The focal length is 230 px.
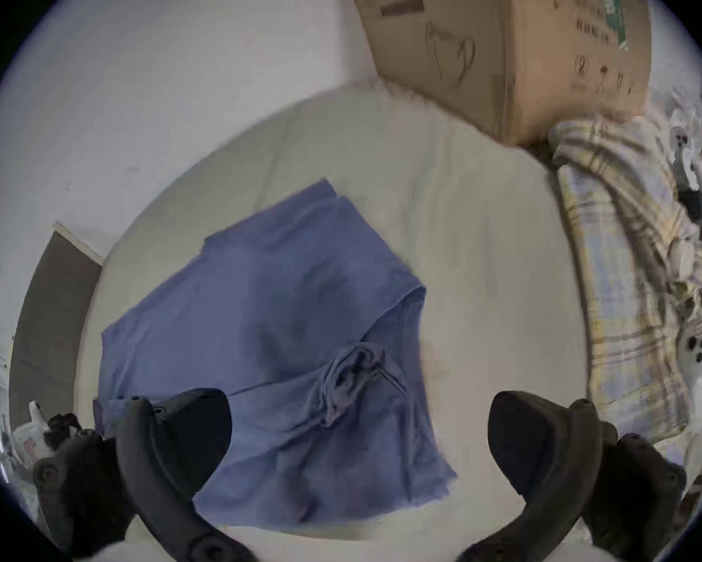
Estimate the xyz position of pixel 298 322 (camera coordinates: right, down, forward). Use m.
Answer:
(-0.046, 0.036, 0.198)

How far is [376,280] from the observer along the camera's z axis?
0.193 metres

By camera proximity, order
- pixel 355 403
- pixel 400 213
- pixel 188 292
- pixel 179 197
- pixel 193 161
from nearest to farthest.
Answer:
pixel 355 403
pixel 400 213
pixel 188 292
pixel 179 197
pixel 193 161

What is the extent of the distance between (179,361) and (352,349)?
224mm

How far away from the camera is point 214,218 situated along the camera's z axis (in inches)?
14.02

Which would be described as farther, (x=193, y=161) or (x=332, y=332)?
(x=193, y=161)

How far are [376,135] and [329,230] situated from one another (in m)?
0.215

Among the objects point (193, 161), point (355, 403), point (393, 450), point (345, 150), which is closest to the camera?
point (393, 450)

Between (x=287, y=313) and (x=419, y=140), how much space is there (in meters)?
0.293

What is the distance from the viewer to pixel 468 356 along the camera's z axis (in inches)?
5.88

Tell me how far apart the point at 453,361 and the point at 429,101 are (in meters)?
0.476

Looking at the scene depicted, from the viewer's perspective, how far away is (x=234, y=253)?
25.6cm

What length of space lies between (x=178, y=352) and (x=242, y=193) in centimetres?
27.4

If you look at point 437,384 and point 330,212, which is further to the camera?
point 330,212

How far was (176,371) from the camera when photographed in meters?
0.218

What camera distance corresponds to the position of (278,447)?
0.488 ft

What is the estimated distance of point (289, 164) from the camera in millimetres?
355

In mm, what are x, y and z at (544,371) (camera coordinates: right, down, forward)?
(143, 67, 123)

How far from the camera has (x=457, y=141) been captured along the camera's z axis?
0.267m

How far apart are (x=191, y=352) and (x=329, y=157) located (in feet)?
1.078

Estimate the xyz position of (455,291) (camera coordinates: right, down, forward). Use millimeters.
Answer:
(84, 9, 175)

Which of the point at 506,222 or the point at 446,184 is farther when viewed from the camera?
the point at 446,184

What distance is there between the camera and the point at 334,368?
165 mm
